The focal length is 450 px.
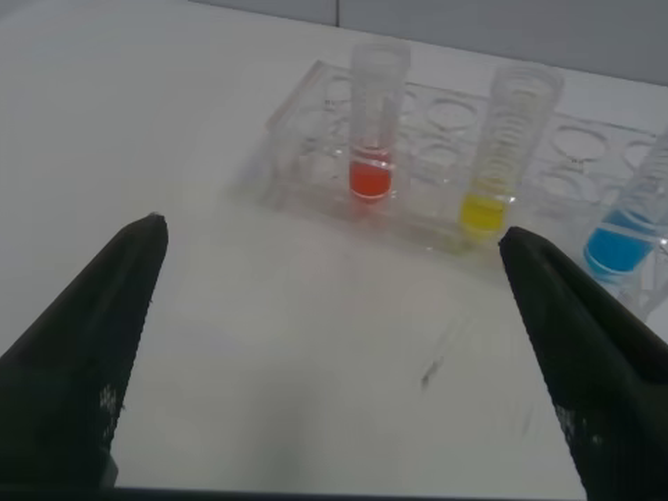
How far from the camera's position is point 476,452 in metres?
0.23

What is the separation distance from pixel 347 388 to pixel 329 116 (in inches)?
9.89

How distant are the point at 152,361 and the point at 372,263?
0.15 metres

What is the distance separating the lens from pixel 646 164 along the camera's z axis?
8.93 inches

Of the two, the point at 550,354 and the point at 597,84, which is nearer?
the point at 550,354

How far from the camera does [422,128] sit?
1.278 ft

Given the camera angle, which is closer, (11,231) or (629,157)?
(11,231)

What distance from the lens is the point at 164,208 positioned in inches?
13.60

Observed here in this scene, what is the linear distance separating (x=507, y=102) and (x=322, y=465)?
0.20 metres

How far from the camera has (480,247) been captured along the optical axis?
0.995ft

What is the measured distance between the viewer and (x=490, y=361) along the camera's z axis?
0.26 m

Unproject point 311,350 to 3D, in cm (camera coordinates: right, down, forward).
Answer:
(-1.4, 5.9, 26.9)

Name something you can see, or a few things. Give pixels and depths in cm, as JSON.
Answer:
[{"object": "yellow tube", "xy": [508, 146], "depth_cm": 24.3}]

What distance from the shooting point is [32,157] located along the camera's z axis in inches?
15.26

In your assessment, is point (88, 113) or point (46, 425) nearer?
point (46, 425)

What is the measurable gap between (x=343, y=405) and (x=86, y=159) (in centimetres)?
31.0

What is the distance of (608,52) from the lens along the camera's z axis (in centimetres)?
41.3

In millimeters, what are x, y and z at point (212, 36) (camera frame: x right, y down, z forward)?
(-139, -243, 505)
